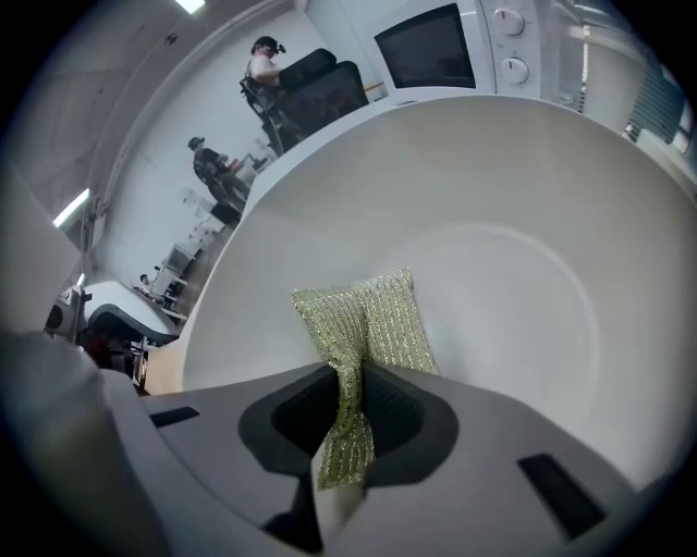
Find the distance between the point at (x=359, y=405) and the camera. Report lengths in cm. Answer in JSON. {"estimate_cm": 9.4}
Find the distance between the point at (x=322, y=317) and the camera. Report lengths in cm. Answer in JSON. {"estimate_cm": 10.5}
Find the distance between the point at (x=438, y=248) and the camera. Report lengths in cm. Answer in JSON. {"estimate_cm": 12.1}
Find the distance between the point at (x=449, y=140) and the camera. Report lengths in cm. Answer in JSON. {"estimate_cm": 8.9}
Find the distance between the point at (x=414, y=201) and the camera. Report lengths in cm. Answer in JSON. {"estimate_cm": 12.0}
Find the distance between the point at (x=399, y=172) and the camera. Report lengths in cm. Answer in JSON. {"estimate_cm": 11.1}
What depth would a depth sensor at the camera report for the point at (x=386, y=385)? Report lengths in cm. Answer in JSON. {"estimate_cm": 7.5}
Taking depth into account, what's the distance between the point at (x=449, y=140) and the point at (x=438, y=248)? Report lengths in cm. Answer in JSON. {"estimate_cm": 8.4}
